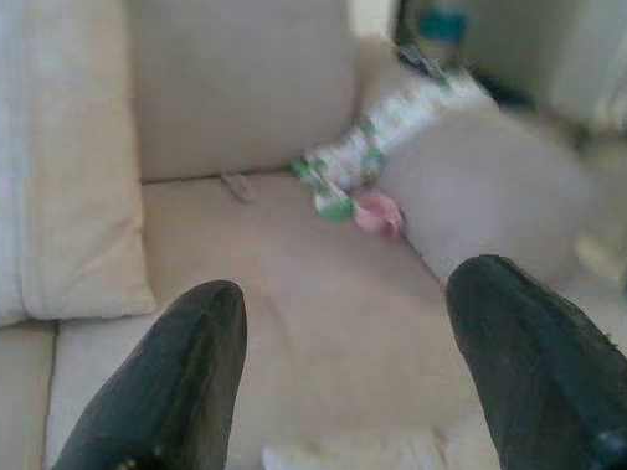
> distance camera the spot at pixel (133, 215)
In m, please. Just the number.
0.719
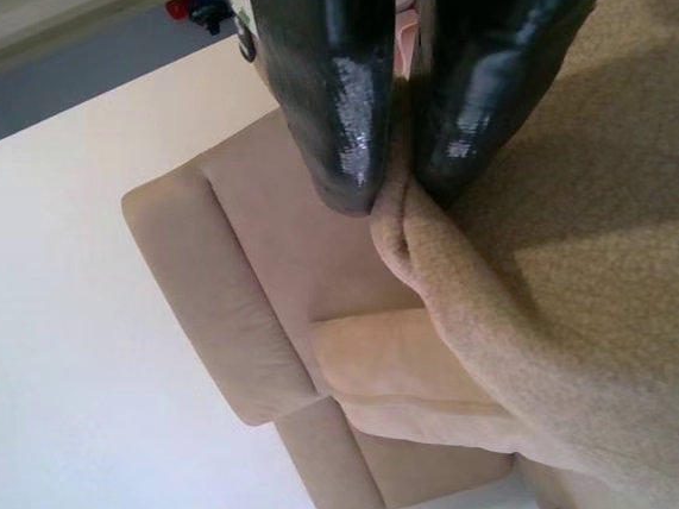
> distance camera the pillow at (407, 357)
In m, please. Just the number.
0.836
